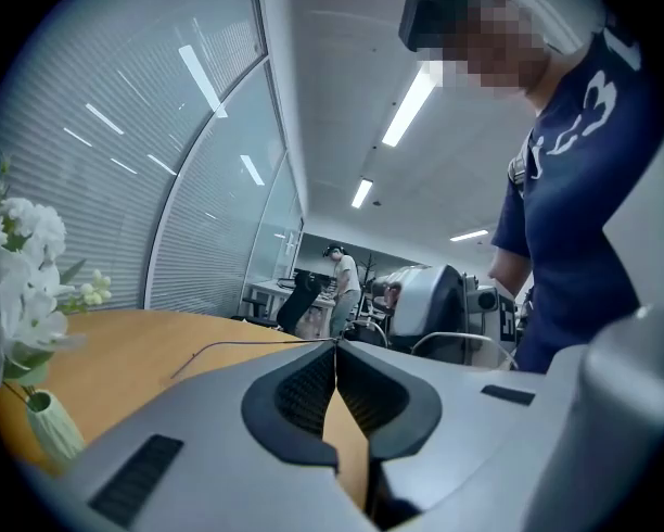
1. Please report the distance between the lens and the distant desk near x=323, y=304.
186.8 cm
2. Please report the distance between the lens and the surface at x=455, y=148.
221.9 cm
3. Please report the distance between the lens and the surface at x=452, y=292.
11.8 cm
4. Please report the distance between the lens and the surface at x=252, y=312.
198.0 cm
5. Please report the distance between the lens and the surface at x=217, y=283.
110.1 cm
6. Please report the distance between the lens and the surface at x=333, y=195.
475.2 cm
